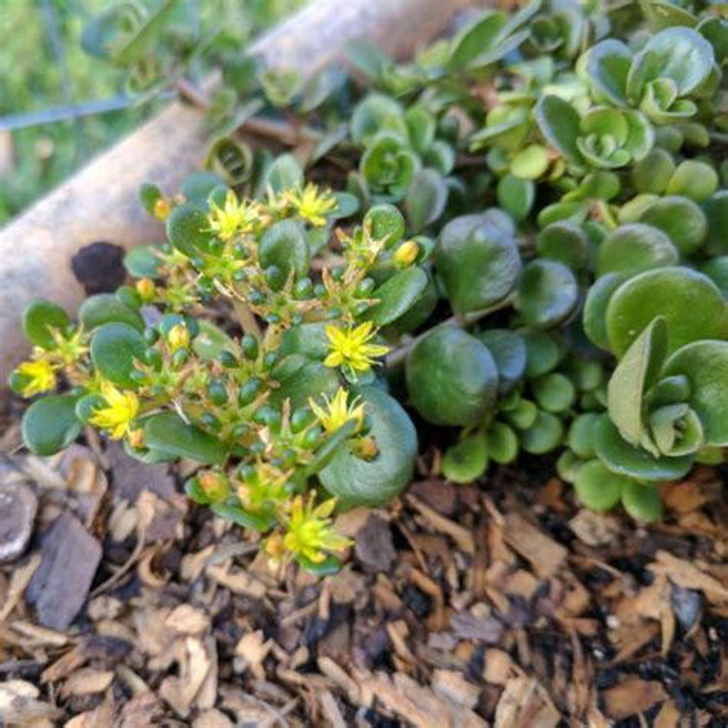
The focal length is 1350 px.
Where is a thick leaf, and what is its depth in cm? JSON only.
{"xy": [636, 380], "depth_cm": 26.0}
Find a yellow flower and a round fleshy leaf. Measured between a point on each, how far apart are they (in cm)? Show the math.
Yellow flower: at (312, 530), depth ≈ 23.7 cm
Round fleshy leaf: at (383, 464), depth ≈ 25.8 cm
Difference across the image ≈ 1.6 cm
Depth difference = 25.8 − 23.7 = 2.1 cm
Total distance = √(difference across the image² + depth difference²) = √(1.6² + 2.1²) = 2.6 cm
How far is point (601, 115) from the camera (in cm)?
30.0
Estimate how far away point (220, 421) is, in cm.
24.8
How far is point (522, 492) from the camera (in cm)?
32.2
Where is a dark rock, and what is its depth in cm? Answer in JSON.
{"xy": [63, 572], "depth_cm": 30.0}
